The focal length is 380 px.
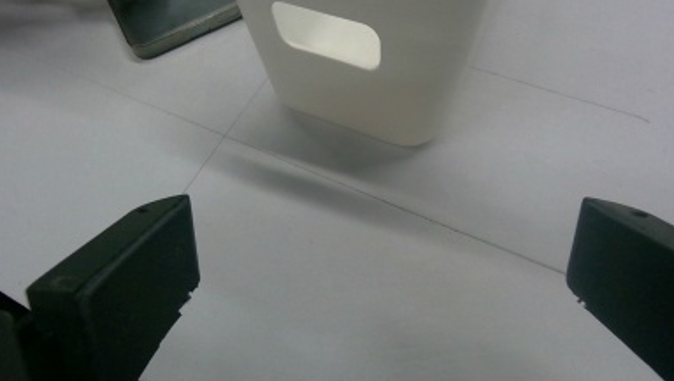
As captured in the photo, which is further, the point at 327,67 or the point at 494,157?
the point at 494,157

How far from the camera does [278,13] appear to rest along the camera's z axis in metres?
0.14

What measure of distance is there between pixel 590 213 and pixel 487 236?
0.08m

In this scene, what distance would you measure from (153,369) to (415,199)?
0.13m

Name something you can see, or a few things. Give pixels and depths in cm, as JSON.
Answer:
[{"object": "case", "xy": [176, 13], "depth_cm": 23.3}]

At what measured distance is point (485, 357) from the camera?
0.469 ft

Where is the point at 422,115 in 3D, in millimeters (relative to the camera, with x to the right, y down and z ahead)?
(34, -30, 153)

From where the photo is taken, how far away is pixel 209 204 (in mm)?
181

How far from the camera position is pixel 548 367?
140mm

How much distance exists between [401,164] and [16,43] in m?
0.25

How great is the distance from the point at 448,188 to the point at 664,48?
0.488ft

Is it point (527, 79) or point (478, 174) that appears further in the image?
point (527, 79)

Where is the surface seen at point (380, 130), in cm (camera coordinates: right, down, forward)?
(2.0, -2.7, 17.4)

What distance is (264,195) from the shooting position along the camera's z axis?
180 millimetres

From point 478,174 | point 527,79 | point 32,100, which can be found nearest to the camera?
point 478,174

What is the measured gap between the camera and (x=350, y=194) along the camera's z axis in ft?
0.58

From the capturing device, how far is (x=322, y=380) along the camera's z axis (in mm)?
144

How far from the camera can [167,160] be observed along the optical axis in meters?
0.19
